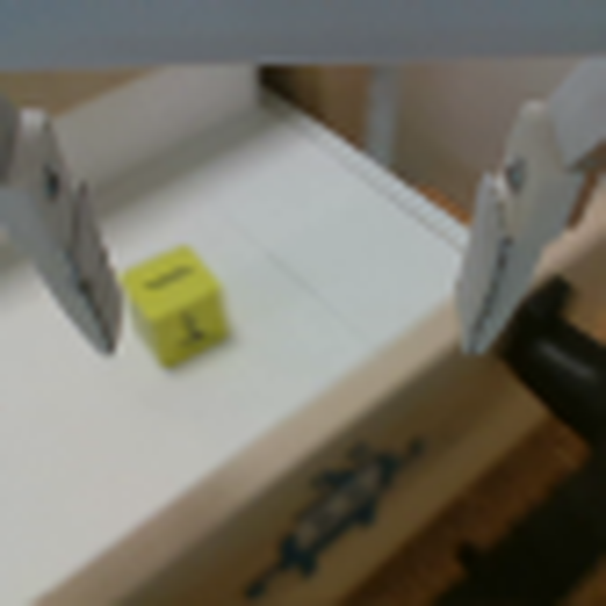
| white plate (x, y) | Not in frame |
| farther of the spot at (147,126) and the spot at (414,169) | The spot at (414,169) |
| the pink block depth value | Pink block not visible |
